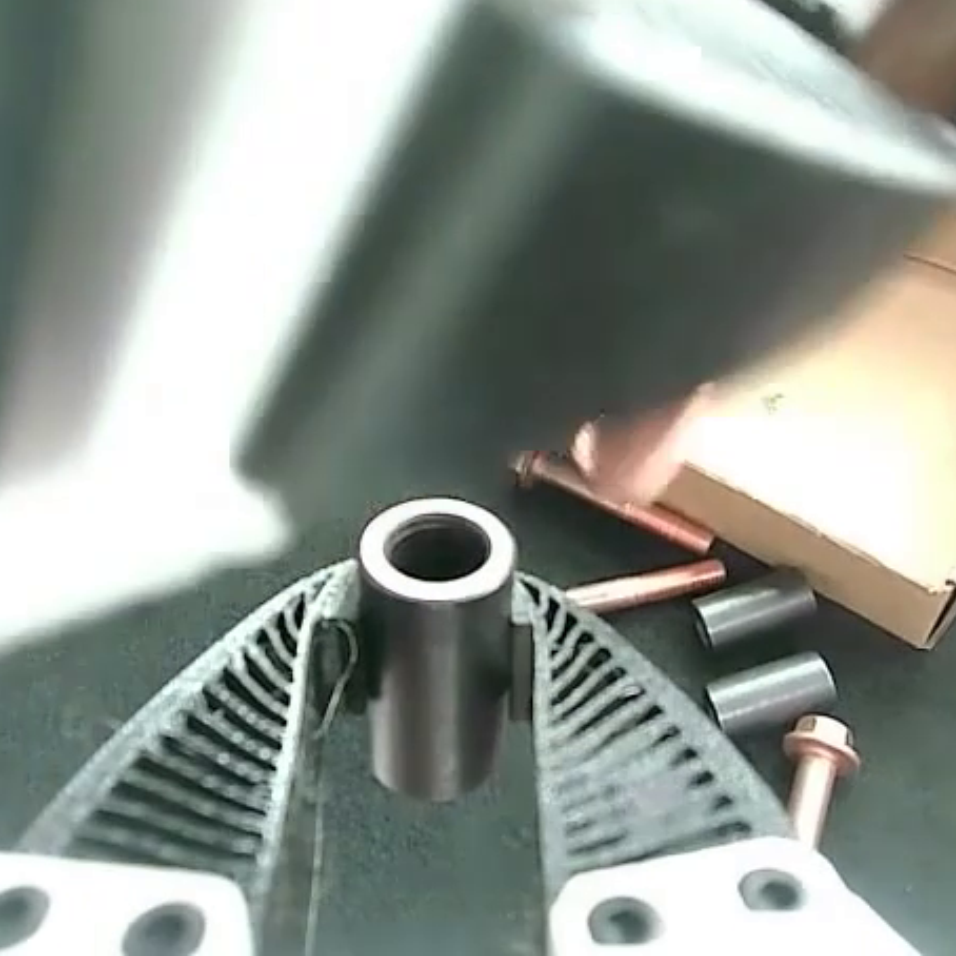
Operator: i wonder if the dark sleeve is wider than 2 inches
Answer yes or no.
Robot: no
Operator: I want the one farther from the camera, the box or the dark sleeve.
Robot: the box
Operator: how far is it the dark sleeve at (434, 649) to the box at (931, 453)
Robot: about 11.0 inches
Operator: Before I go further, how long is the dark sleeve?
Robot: about 1.7 inches
